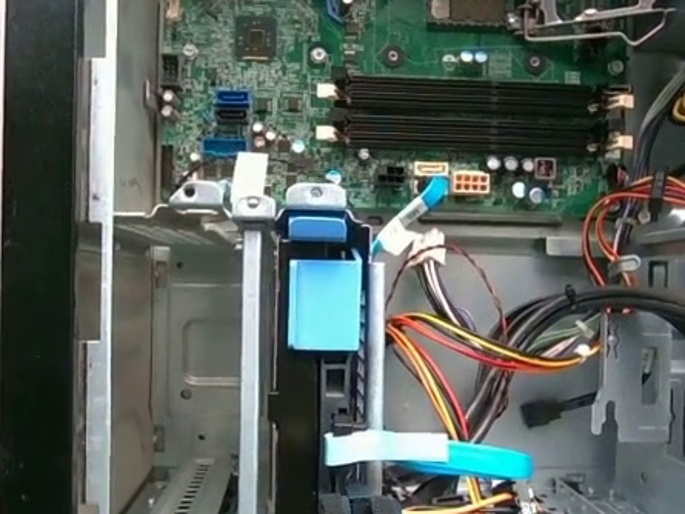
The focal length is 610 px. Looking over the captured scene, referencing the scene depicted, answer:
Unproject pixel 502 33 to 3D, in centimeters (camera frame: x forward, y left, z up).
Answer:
(33.0, -8.4, 11.8)

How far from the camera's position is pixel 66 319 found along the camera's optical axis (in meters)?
0.154

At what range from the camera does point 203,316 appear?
1.073 feet

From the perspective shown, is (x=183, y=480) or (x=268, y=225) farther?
(x=183, y=480)

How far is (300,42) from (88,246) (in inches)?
7.85

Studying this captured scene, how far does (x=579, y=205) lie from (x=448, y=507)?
0.174 meters

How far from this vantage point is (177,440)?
1.054 ft

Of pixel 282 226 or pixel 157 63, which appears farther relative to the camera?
pixel 157 63

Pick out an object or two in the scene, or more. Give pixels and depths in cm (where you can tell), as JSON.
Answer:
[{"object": "disk", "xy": [324, 377], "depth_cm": 18.0}, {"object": "drive cage", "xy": [190, 360], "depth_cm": 32.5}, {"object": "motherboard", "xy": [444, 51], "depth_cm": 32.8}, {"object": "pale-blue flat cable", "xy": [427, 451]}]

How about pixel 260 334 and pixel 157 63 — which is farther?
pixel 157 63

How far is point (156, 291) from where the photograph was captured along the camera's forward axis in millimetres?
325

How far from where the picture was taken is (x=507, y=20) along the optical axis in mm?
328

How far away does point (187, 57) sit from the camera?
0.316 m

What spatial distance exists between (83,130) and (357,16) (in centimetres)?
20.4

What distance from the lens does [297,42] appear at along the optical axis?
322mm

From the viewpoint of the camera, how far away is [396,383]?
33.2 cm

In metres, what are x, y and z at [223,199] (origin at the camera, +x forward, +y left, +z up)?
(0.175, 0.034, 0.017)

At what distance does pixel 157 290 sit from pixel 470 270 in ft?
0.559
